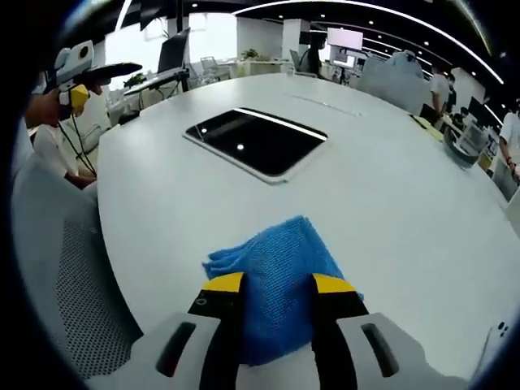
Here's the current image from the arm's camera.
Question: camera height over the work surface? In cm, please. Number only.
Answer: 13.7

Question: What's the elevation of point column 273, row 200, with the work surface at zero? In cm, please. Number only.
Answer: 0.0

